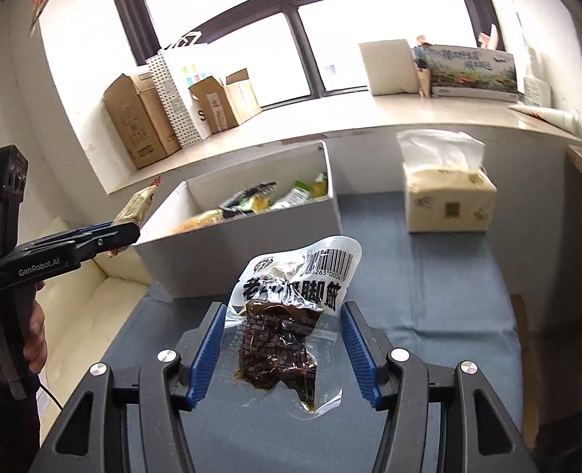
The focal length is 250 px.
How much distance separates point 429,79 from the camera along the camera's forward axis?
46.8cm

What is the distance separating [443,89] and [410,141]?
412mm

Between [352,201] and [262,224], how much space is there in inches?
9.60

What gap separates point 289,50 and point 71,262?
1.015 metres

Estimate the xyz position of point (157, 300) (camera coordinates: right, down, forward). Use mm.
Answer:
(-233, 112, 376)

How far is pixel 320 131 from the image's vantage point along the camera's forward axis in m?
0.423

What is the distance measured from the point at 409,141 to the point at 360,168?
0.449ft

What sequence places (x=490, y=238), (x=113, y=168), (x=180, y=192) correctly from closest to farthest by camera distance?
(x=490, y=238) < (x=180, y=192) < (x=113, y=168)

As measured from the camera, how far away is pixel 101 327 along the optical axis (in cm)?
73.2

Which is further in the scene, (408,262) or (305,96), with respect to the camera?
(305,96)

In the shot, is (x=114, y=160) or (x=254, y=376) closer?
(x=254, y=376)

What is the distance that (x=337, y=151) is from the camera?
427 mm

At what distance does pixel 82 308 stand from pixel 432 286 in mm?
1403

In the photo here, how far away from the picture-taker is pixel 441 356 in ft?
0.613

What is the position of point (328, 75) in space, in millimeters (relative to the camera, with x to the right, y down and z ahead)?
(154, -631, 810)

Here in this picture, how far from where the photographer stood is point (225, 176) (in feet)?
1.469

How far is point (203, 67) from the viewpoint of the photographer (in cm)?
78.2

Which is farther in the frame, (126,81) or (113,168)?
(113,168)

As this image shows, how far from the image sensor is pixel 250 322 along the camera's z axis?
0.103 m

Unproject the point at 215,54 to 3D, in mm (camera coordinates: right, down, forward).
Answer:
(-324, -812, 834)

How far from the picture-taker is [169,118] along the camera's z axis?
0.764 m

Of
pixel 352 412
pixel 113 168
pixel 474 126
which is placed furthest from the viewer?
pixel 113 168

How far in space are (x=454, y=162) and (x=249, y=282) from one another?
0.321 meters
